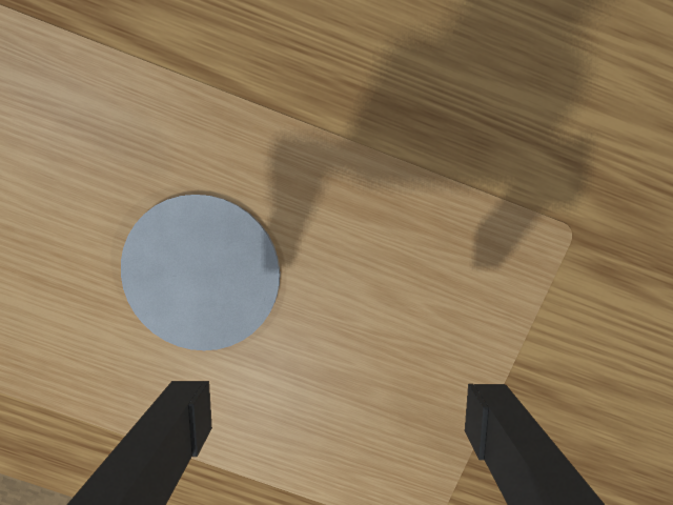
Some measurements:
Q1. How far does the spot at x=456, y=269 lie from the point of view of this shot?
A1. 21.5 cm

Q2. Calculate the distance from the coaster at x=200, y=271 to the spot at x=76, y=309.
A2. 8.1 cm

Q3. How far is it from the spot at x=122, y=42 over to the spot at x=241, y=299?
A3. 15.3 cm

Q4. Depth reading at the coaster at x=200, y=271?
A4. 21.3 cm

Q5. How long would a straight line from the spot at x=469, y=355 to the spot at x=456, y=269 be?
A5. 5.3 cm

